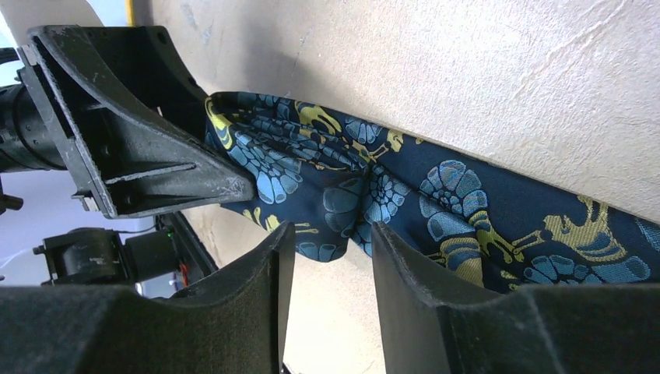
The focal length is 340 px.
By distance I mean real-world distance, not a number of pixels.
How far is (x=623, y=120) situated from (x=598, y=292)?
0.093m

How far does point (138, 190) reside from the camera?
0.622ft

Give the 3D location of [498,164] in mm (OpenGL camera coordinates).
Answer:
(62, 11, -130)

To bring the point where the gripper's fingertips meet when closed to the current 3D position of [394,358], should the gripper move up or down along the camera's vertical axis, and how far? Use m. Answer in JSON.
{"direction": "down", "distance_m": 0.030}

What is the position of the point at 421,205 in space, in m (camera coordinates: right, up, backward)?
(0.037, -0.005, -0.147)

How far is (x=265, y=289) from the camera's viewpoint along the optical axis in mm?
84

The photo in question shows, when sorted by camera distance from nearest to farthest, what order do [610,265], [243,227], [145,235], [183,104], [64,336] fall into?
1. [64,336]
2. [610,265]
3. [183,104]
4. [243,227]
5. [145,235]

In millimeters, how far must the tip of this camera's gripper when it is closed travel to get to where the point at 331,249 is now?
24

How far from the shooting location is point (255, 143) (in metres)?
0.170

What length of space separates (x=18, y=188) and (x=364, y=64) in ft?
2.281

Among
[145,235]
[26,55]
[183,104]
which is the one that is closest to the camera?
[26,55]

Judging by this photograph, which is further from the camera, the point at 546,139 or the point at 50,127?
the point at 50,127

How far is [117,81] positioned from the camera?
0.170 meters

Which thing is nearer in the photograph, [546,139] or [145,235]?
[546,139]

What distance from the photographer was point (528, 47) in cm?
11.4

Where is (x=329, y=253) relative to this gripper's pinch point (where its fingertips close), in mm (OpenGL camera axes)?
(-2, -15, -21)

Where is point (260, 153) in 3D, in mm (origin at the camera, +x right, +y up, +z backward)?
(-38, 19, -168)

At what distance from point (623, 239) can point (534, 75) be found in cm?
5.9

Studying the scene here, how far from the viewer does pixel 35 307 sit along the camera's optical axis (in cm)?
3.3

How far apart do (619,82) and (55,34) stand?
0.223 metres

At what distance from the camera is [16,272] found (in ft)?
1.164

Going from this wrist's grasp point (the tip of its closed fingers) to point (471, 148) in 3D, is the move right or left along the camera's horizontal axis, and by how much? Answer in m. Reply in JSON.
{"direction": "right", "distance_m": 0.056}

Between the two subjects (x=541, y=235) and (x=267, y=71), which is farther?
(x=267, y=71)

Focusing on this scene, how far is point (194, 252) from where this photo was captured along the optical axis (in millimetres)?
436

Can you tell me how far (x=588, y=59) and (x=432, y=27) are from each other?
5.9cm

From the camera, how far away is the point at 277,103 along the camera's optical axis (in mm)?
207

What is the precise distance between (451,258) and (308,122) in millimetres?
112
